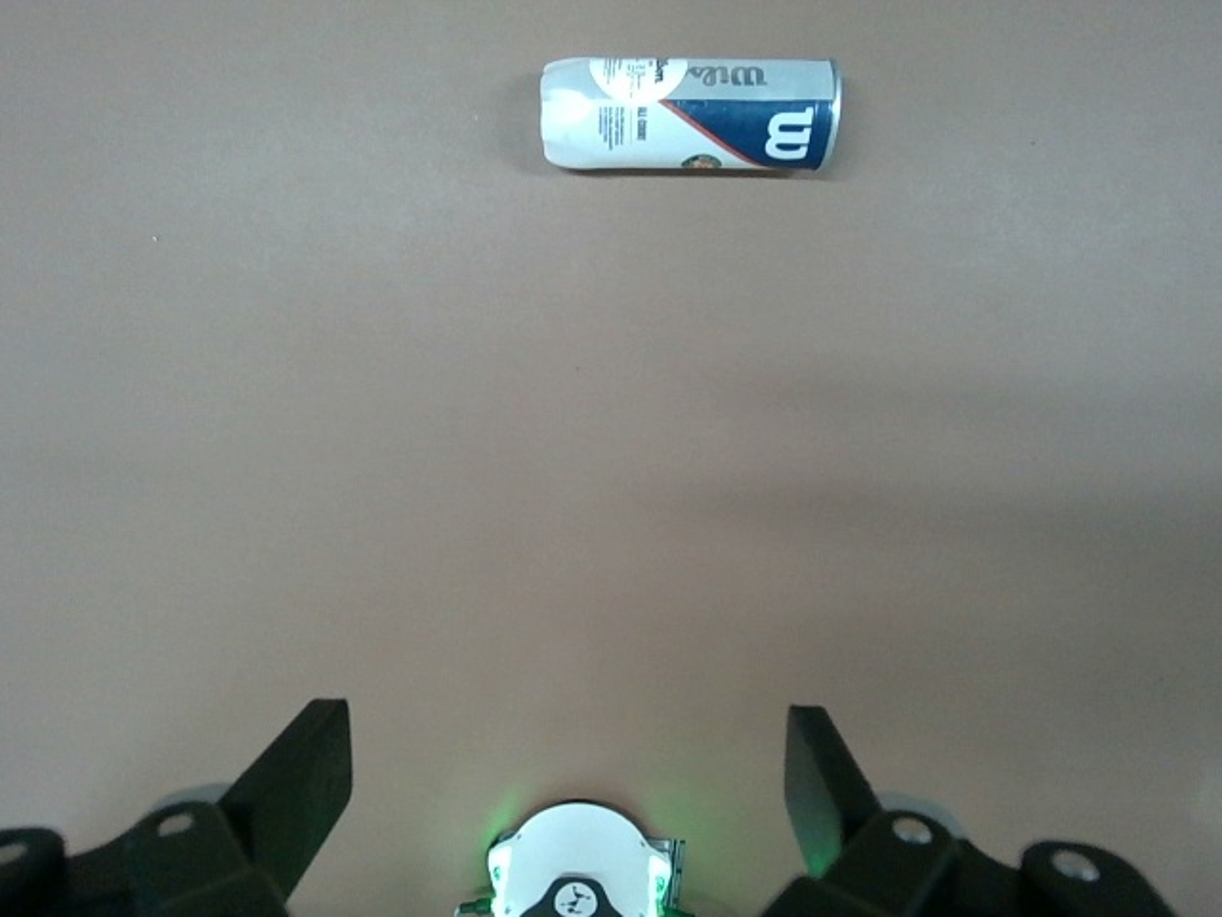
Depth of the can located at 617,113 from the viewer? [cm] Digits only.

51.9

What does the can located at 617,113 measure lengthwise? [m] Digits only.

0.210

